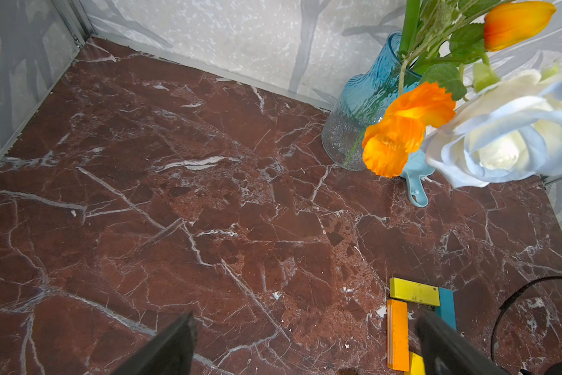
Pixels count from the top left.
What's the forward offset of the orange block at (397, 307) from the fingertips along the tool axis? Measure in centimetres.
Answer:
It's 18.0 cm.
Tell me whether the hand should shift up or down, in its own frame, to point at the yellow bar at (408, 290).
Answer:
It's down.
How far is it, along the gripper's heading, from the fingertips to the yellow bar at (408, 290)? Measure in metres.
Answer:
Approx. 0.203 m.
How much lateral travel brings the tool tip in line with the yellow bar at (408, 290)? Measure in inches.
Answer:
Close to 6.7 in to the right.
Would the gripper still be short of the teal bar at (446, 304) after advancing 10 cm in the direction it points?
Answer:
Yes.
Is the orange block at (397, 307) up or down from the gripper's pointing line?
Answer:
Shift down.
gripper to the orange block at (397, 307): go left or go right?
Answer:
Hmm, right.
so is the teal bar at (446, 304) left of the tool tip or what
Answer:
No.
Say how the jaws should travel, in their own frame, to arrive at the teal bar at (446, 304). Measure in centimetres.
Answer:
Go 23.9 cm to the right, 23.7 cm down and 20.1 cm forward.
